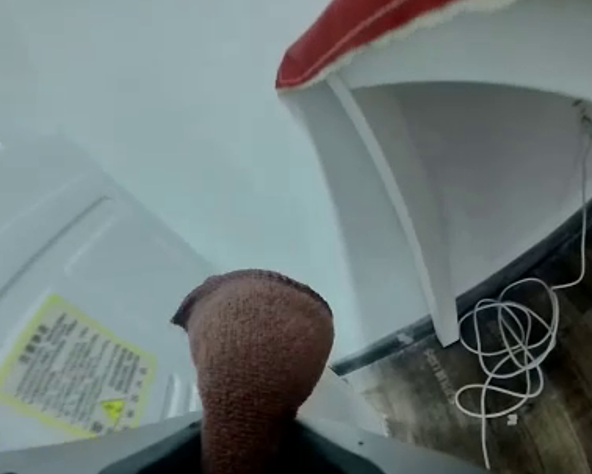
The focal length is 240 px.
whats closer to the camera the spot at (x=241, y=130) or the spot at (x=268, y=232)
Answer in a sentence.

The spot at (x=241, y=130) is closest.

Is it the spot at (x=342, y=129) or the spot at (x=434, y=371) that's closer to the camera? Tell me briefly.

The spot at (x=342, y=129), it seems.

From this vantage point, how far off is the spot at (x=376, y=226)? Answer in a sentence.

The depth is 45cm.

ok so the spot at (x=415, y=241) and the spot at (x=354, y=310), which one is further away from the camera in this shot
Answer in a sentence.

The spot at (x=354, y=310) is more distant.

